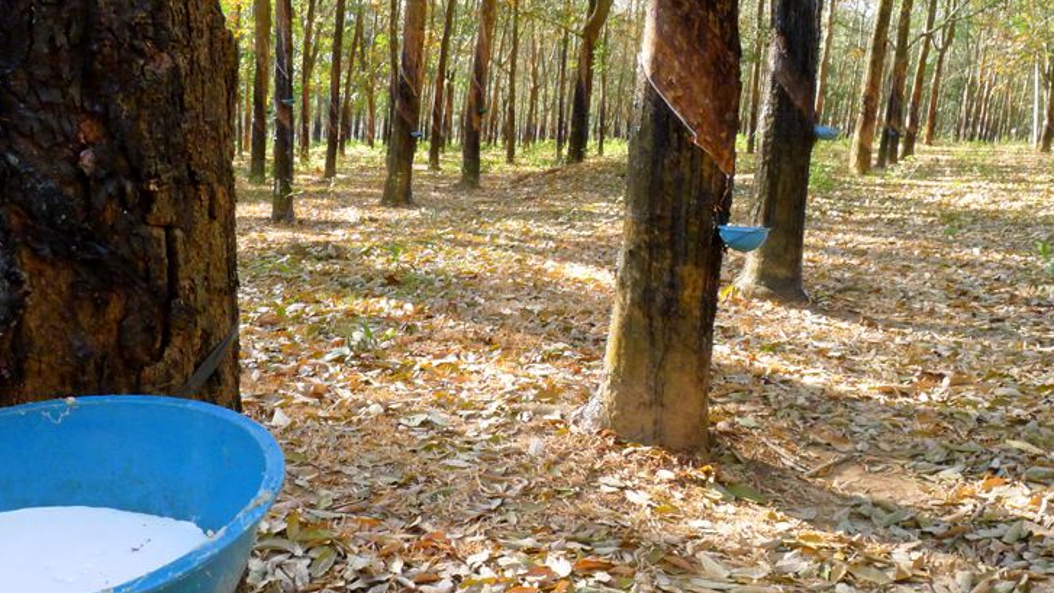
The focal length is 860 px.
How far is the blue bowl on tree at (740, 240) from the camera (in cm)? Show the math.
Opposite edges: (718, 232), (768, 236)
True size ≈ 21.8 cm
Size in pixels = sqrt((768 - 718)^2 + (236 - 232)^2) = 50 px
Distance from the camera = focal length * true size / size in pixels = 860 * 21.8 / 50 = 375.0 cm
